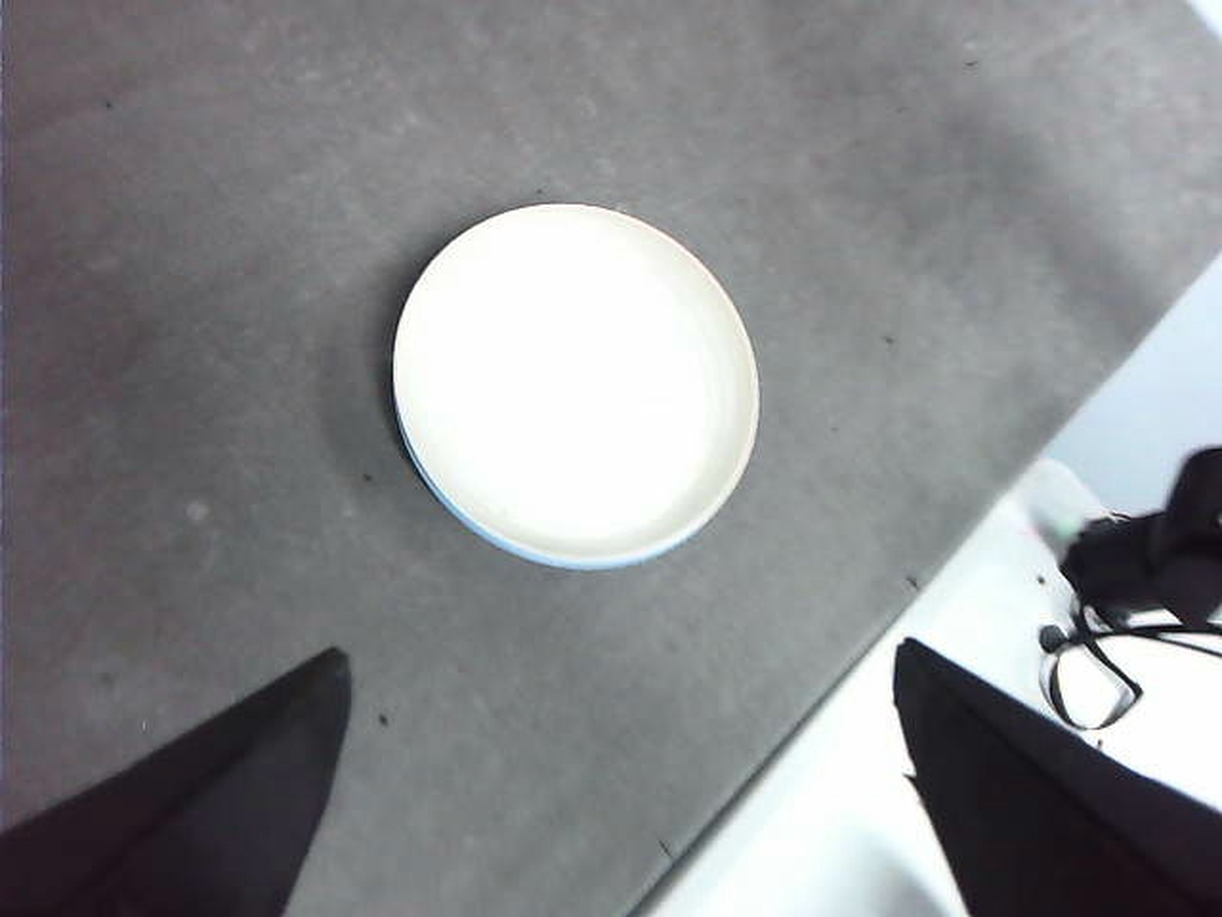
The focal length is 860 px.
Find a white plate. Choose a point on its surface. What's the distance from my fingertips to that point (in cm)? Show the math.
Where the fingertips would meet: at (632, 667), depth ≈ 12.3 cm
White plate: at (579, 386), depth ≈ 49.3 cm
Forward = object depth - fingertip depth = 49.3 - 12.3 = 37.0 cm
Right of the fingertips ≈ -2.7 cm
Down from the fingertips ≈ -7.1 cm
Straight-line distance = √(forward² + right² + down²) = √(37.0² + (-2.7)² + (-7.1)²) = 37.8 cm
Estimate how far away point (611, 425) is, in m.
0.493
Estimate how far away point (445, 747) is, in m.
0.429
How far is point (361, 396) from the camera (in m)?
0.461
